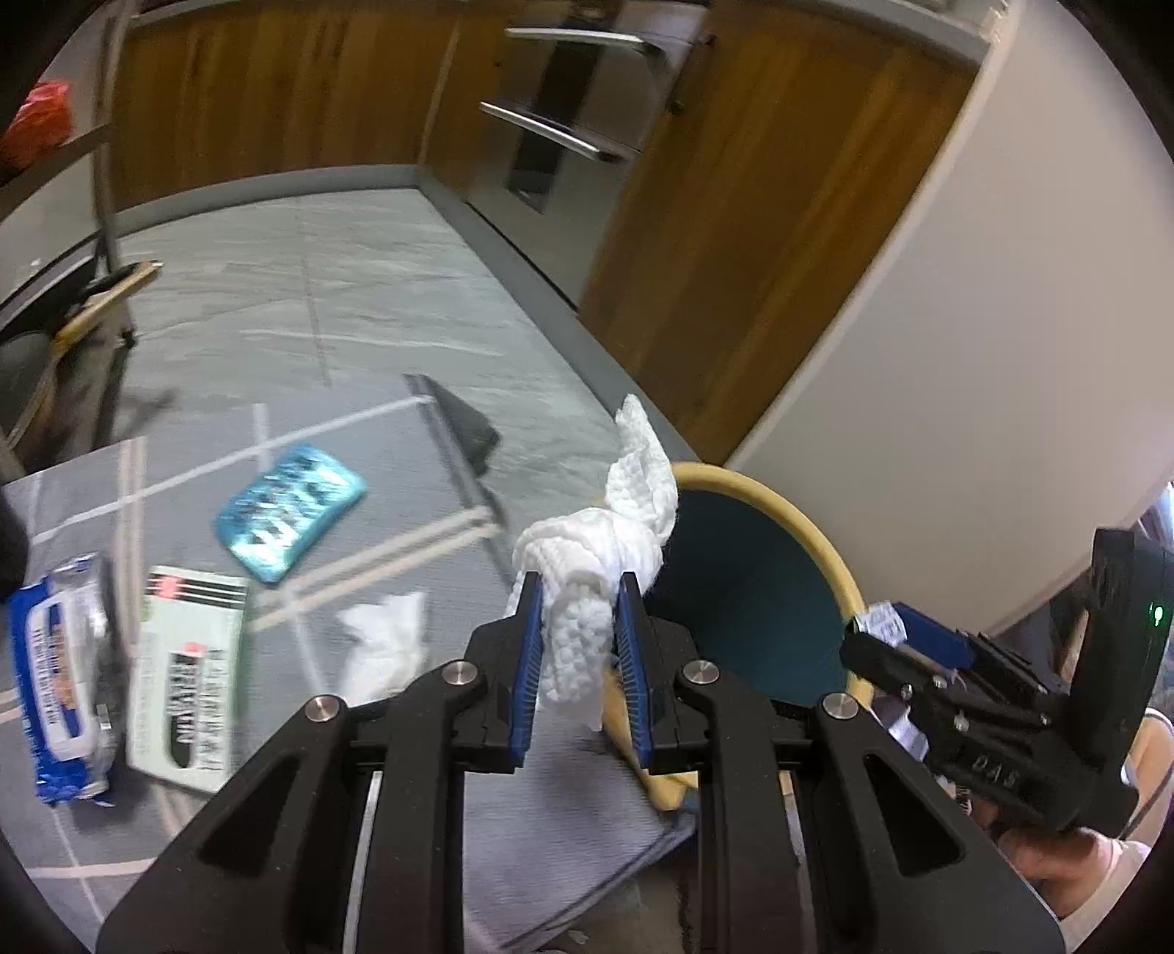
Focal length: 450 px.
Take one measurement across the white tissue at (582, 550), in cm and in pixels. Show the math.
Physical span ~ 4.2 cm
Opposite edges: (526, 529), (654, 577)
Span in the image = sqrt((654 - 526)**2 + (577 - 529)**2) = 137 px
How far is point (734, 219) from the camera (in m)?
0.474
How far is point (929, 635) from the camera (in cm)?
17.0
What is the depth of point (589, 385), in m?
0.806
